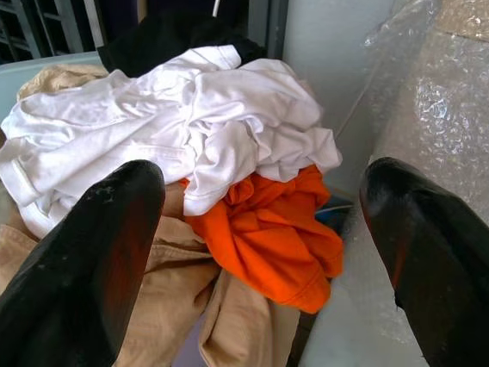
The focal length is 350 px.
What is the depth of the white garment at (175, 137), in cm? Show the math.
Actual span ≈ 27.4 cm
Edges: (6, 187), (312, 97)
Apparent span = sqrt((312 - 6)^2 + (187 - 97)^2) = 319 px
Depth = focal length * actual span / apparent span = 350 * 27.4 / 319 = 30.1 cm
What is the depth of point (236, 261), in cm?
25.1
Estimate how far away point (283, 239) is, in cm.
26.8
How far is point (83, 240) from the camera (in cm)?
6.2
